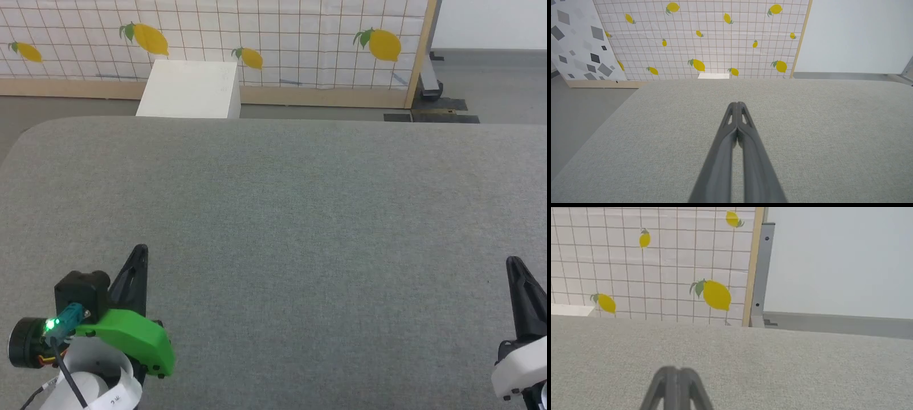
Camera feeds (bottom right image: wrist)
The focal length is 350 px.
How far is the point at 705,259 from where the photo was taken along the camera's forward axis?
96.4cm

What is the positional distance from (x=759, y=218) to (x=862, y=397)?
0.639 m

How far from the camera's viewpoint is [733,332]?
0.489 m

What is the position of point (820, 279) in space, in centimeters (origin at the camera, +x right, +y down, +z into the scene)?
(27.9, -9.0, 119.2)

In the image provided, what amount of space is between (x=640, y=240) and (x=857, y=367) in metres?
0.693

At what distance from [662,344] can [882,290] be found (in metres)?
0.958

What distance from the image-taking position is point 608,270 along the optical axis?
0.975 metres

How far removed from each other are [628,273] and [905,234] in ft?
2.689

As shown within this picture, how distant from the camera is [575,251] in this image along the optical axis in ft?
3.115

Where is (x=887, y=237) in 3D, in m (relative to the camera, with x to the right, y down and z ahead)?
(0.449, -0.205, 1.138)

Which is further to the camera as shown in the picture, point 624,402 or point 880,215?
point 880,215

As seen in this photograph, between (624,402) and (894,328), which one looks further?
(894,328)

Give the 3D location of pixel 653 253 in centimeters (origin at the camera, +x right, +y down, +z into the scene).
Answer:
(-21.8, -15.4, 95.5)

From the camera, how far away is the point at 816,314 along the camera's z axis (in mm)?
1247

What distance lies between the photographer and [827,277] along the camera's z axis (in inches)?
46.85

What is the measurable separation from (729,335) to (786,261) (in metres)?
0.736

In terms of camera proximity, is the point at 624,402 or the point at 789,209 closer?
the point at 624,402

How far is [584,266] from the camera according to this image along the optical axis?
3.176 feet

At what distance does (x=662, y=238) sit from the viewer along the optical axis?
3.080 ft

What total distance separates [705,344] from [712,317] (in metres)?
0.572

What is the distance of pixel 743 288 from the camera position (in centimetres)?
100.1
